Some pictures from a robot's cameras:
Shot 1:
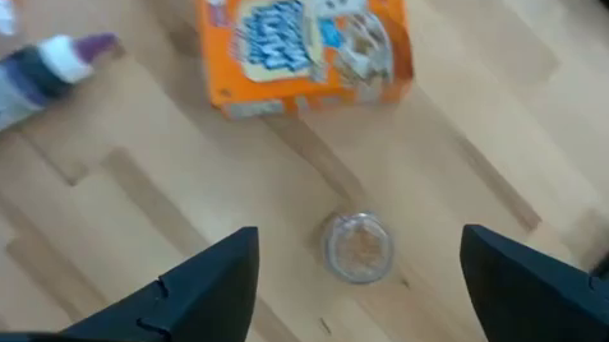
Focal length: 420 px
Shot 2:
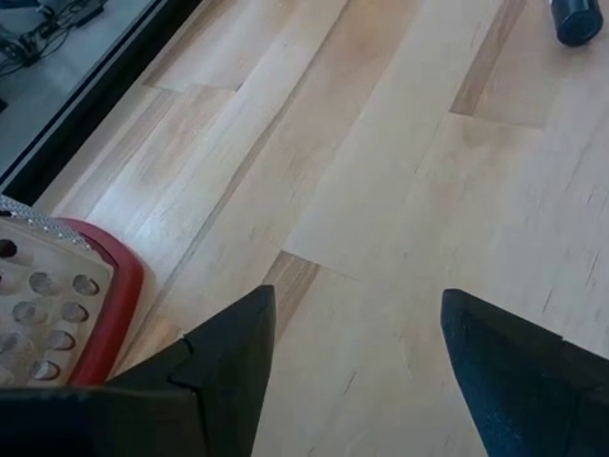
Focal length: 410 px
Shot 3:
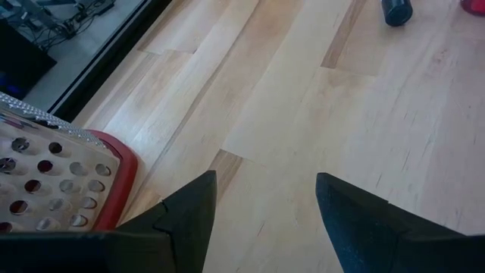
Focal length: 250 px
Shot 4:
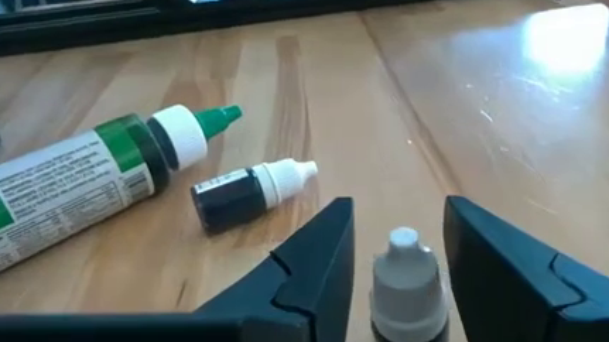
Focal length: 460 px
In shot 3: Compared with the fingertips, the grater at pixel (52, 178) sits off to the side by 0.131 m left.
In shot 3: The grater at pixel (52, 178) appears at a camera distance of 0.153 m.
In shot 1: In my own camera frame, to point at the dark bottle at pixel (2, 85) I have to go up.
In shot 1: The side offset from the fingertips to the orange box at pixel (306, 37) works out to 0.025 m left.
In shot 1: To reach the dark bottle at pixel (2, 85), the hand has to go left.
